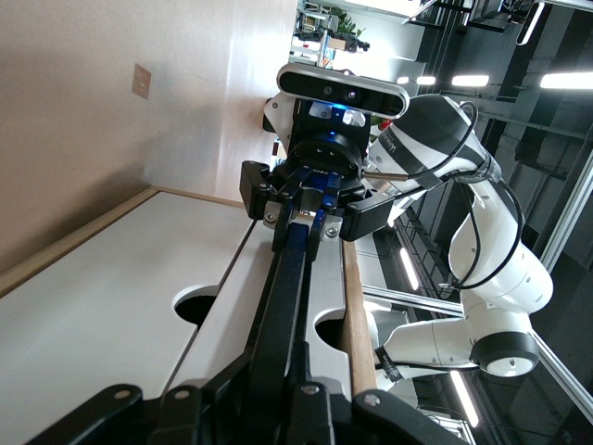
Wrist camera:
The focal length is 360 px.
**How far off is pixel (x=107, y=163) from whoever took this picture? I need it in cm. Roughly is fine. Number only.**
28

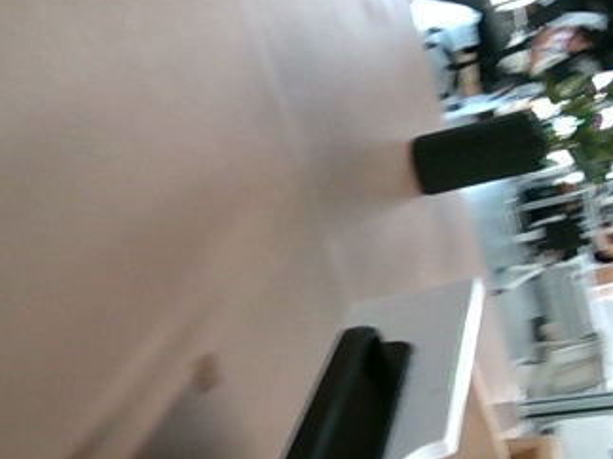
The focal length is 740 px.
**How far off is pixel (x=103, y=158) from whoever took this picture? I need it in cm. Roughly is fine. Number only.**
44

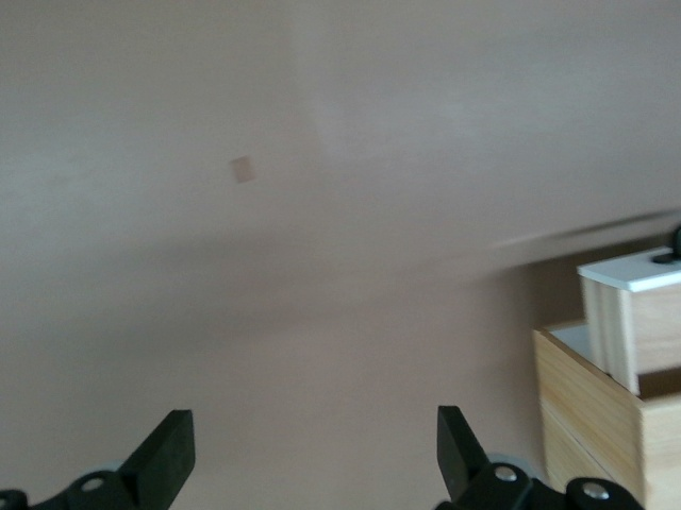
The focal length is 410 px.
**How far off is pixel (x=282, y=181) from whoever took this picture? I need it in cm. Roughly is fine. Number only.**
52

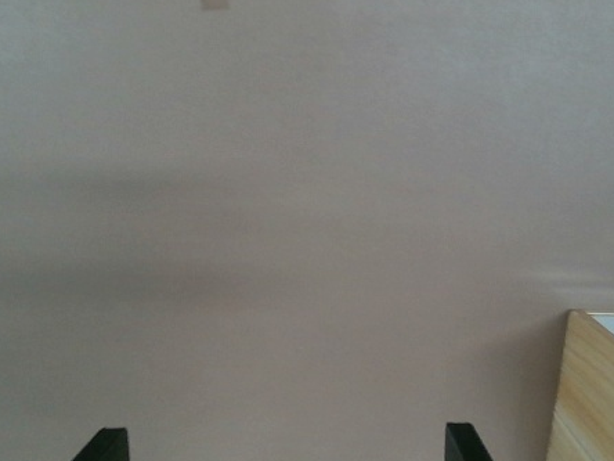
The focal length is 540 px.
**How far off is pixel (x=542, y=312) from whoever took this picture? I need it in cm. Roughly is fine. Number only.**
53

